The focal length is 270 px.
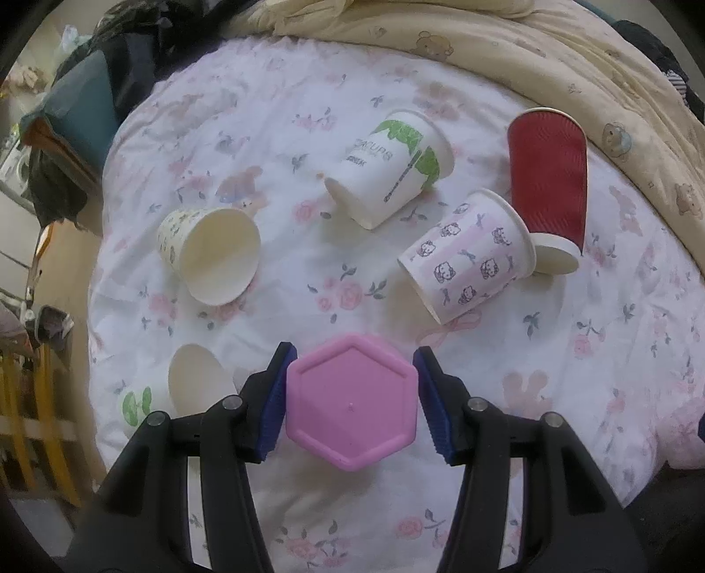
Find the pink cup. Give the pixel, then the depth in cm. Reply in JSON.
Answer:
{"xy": [350, 403], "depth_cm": 8.5}

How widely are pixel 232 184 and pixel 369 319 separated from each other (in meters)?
0.185

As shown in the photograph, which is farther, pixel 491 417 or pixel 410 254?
pixel 410 254

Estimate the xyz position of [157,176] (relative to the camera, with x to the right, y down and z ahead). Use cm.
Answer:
(-24.9, -13.5, 25.8)

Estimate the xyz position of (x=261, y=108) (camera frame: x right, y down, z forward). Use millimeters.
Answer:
(-117, -220, 278)

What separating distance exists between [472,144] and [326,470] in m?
0.320

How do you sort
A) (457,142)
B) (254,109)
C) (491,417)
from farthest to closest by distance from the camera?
(254,109) → (457,142) → (491,417)

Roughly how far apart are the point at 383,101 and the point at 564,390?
35.1cm

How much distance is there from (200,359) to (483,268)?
7.26 inches

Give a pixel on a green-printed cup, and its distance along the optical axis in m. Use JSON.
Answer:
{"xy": [392, 168], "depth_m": 0.168}

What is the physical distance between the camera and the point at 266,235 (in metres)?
0.213

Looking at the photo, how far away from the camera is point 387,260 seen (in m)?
0.202

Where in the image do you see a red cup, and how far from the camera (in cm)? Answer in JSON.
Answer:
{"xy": [549, 181], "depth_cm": 15.8}

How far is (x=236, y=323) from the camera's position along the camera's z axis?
7.53 inches

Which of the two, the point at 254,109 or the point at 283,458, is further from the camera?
the point at 254,109

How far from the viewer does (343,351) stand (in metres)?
0.091

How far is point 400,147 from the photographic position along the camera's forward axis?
16.7 centimetres

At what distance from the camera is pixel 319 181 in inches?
9.05

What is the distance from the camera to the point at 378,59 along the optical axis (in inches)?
12.12

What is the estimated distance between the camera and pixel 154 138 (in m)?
0.291
